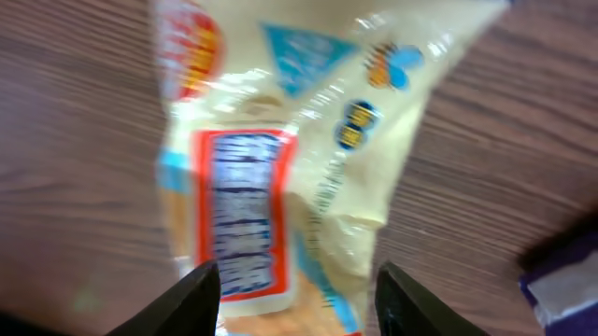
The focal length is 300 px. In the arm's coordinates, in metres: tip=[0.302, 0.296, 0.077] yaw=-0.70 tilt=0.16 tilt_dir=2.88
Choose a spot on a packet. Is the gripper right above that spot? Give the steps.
Packet: at (279, 160)
Spot straight below the gripper: (312, 192)
Offset right in the image ≈ -0.014 m
Offset up in the image ≈ 0.015 m
Image right, in the arm's axes = (cos(yaw), sin(yaw)) = (cos(-0.70), sin(-0.70)) = (0.765, -0.644)
Image up, in the arm's axes = (-sin(yaw), cos(yaw)) = (0.644, 0.765)
Move = offset right · image right + offset up · image up = -0.014 · (0.765, -0.644) + 0.015 · (0.644, 0.765) = (-0.001, 0.020) m
Target = tip + move = (0.302, 0.296) + (-0.001, 0.020) = (0.301, 0.316) m
Length of the move = √((-0.001)² + 0.020²) = 0.02002 m
Lined up (within 0.02 m)? 0.02002 ≥ 0.02, so no
